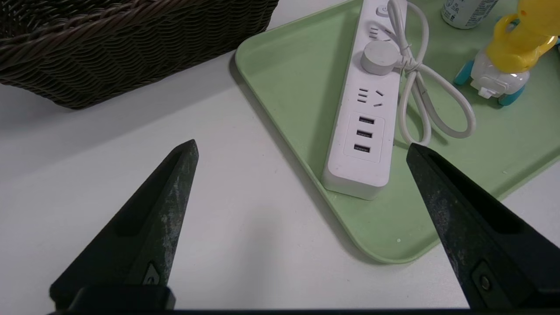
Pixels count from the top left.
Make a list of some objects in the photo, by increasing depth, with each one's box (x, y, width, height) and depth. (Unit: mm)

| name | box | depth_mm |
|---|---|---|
| dark brown wicker basket | [0, 0, 278, 109] | 212 |
| white power strip | [322, 0, 78, 200] | 216 |
| yellow toy | [455, 0, 105, 106] | 256 |
| green tray | [236, 0, 324, 263] | 301 |

